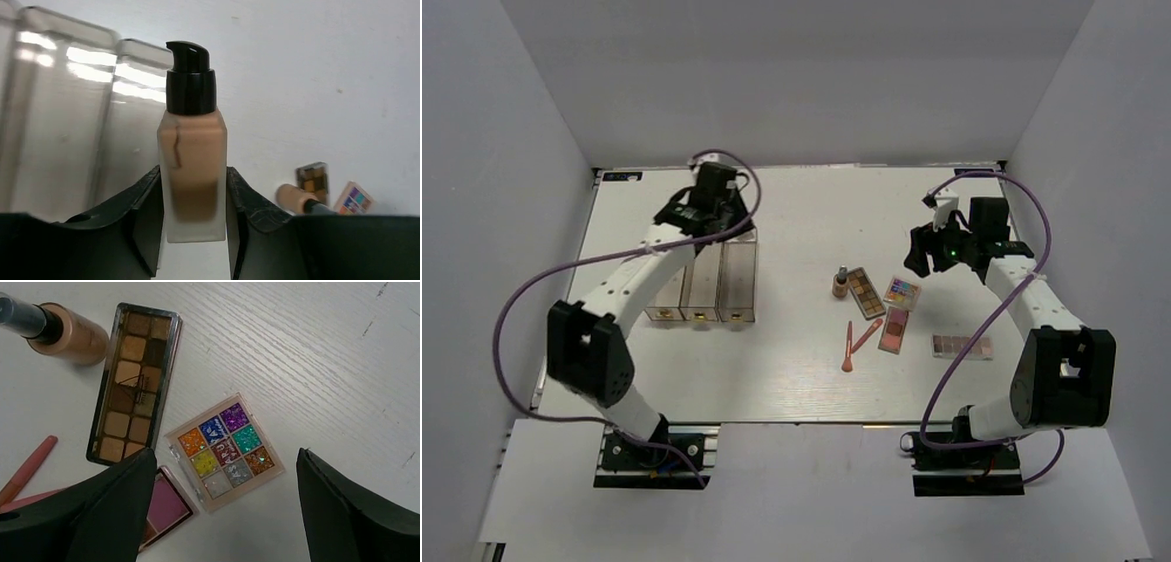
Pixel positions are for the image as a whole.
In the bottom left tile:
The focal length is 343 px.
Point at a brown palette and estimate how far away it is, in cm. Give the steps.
Location: (135, 384)
Endpoints: (101, 380), (166, 394)
Size in pixels = √((166 - 101)² + (394 - 380)²) = 66 px
Actual size ≈ 5.5 cm
Depth = focal length × actual size / size in pixels = 343 × 5.5 / 66 = 28.6 cm
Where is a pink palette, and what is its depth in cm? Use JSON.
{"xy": [167, 504], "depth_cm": 27.0}
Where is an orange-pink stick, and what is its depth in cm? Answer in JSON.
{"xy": [21, 477], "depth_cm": 28.3}
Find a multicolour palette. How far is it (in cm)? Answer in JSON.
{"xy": [230, 437], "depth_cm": 26.5}
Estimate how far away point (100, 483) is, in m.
0.102
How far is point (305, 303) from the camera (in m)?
0.264
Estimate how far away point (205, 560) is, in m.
0.272
